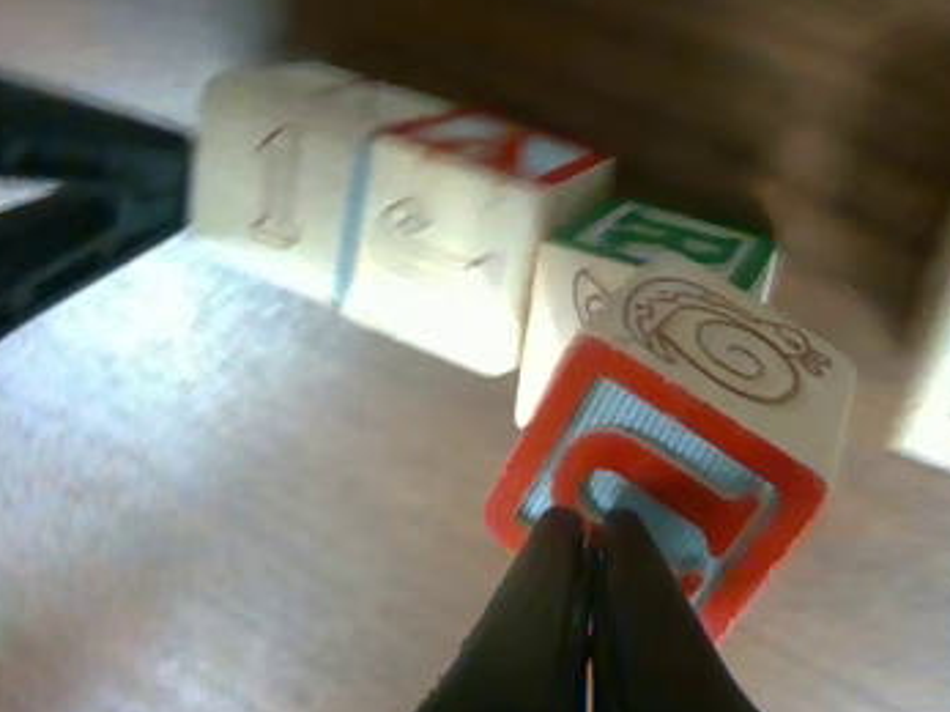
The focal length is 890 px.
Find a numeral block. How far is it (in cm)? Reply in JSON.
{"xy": [480, 184], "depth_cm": 12.7}
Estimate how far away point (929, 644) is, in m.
0.150
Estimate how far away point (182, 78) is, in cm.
18.0
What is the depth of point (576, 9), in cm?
14.7
